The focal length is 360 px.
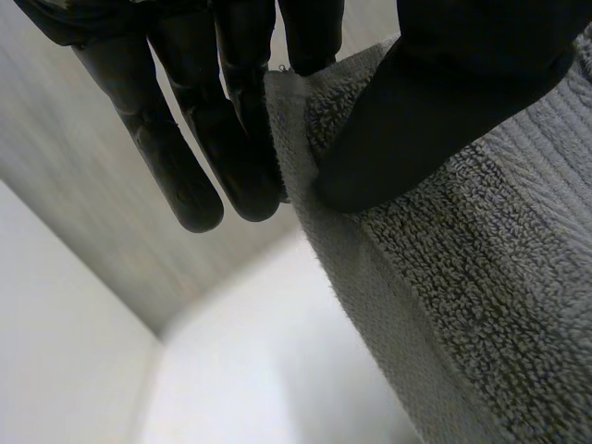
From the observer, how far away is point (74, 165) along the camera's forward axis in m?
0.547

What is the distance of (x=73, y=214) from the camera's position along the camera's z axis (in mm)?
564

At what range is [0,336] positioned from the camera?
1.197ft

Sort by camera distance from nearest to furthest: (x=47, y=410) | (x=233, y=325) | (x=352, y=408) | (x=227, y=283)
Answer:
(x=352, y=408), (x=47, y=410), (x=233, y=325), (x=227, y=283)

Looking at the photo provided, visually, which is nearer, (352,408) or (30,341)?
(352,408)

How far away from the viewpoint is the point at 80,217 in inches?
22.35

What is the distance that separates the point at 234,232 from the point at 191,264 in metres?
0.092

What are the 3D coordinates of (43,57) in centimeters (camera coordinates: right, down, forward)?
(-35.6, -23.5, 50.4)

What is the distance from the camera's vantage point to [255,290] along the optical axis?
53.6 centimetres

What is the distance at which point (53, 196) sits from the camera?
552 millimetres

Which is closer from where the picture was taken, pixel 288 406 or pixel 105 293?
pixel 288 406

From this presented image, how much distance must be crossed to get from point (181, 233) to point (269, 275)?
0.564 ft

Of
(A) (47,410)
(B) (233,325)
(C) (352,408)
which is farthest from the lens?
(B) (233,325)

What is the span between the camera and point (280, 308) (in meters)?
0.452

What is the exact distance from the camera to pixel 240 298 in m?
0.547

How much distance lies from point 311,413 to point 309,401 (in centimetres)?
1.2

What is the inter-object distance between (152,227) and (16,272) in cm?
19.6

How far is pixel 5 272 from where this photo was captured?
42.5 cm

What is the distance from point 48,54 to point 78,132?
0.109 meters

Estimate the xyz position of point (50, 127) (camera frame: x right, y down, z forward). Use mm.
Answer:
(-361, -144, 528)

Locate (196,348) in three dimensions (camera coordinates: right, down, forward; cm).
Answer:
(-13.8, 17.0, 49.8)

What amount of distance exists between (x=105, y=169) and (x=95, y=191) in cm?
3.9

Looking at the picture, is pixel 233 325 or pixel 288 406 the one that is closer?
pixel 288 406
